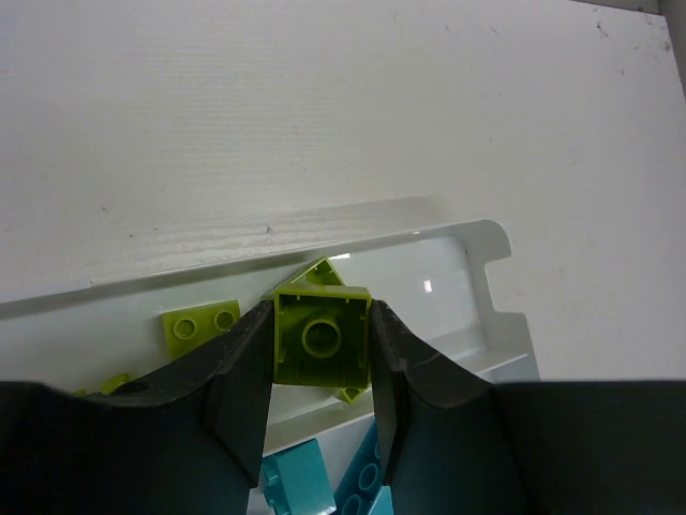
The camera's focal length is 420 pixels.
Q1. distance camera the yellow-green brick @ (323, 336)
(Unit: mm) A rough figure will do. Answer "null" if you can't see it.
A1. 144 millimeters.

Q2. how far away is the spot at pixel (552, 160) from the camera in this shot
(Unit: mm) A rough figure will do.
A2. 316 millimeters.

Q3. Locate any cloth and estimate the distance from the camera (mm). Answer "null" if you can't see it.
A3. null

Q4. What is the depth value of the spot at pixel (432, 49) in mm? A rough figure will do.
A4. 279 millimeters.

